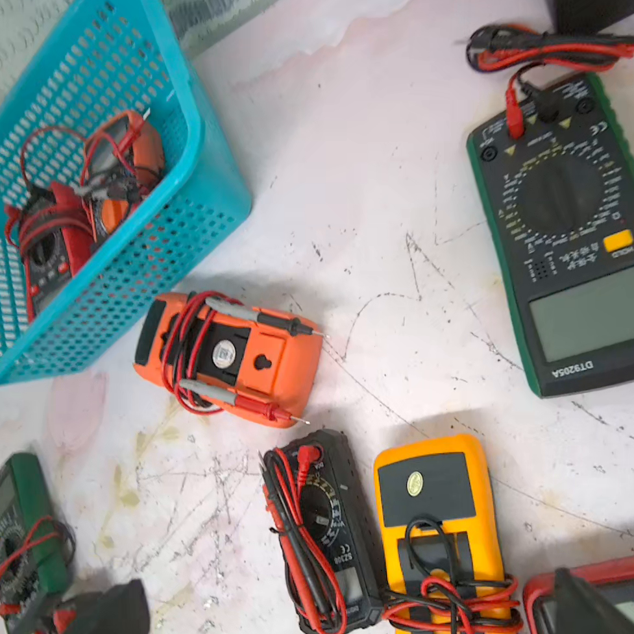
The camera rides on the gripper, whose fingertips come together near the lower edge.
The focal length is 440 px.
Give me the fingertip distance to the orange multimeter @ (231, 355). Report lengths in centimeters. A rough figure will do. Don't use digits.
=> twenty-six centimetres
